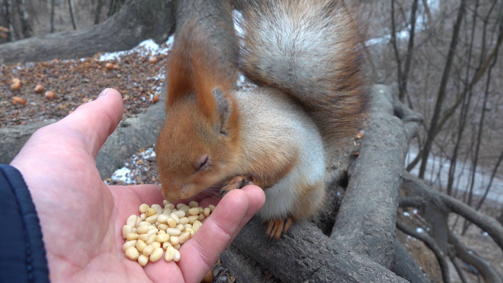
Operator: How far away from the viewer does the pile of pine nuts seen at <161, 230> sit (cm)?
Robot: 24.8 centimetres
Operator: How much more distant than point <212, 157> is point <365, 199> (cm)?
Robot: 9.7 centimetres
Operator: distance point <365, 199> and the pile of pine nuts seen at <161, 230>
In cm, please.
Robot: 19.2 centimetres
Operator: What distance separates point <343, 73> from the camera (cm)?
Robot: 28.4 centimetres
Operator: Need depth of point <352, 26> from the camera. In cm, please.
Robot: 28.8 centimetres
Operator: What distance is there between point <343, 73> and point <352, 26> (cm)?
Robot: 3.9 centimetres
